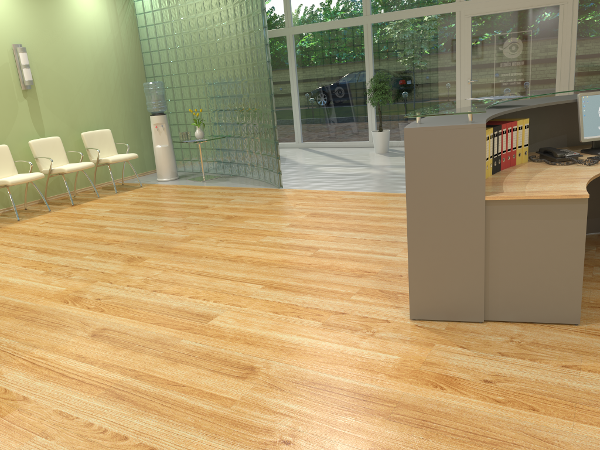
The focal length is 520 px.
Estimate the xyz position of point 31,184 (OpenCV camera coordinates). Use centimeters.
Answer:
(-371, -56, 719)

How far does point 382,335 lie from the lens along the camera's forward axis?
280 centimetres

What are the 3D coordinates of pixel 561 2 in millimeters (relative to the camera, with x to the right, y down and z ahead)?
(3888, -3313, 7721)

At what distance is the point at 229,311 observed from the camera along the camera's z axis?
10.7ft

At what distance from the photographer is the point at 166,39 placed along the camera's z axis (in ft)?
27.2

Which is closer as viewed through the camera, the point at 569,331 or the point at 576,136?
the point at 569,331

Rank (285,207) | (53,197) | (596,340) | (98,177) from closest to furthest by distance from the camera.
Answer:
(596,340), (285,207), (53,197), (98,177)

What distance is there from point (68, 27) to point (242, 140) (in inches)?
117

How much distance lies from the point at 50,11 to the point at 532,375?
7.62 meters

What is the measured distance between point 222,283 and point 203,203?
278 centimetres

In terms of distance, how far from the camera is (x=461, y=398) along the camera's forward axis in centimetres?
221

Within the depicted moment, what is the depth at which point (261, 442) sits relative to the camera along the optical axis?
80.8 inches

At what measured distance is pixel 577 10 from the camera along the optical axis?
7.65m

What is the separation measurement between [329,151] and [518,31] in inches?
146

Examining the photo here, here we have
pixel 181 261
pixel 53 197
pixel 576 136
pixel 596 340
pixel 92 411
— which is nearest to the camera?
pixel 92 411

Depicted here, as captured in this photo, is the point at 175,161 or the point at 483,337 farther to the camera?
the point at 175,161

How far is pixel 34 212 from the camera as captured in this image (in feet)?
21.9

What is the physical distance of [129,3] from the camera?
840cm

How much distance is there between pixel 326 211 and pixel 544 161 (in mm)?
2525

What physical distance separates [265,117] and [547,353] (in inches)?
202

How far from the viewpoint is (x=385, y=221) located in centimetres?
491

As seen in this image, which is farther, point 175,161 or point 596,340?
point 175,161

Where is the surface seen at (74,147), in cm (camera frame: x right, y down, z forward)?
(-335, -114, 772)
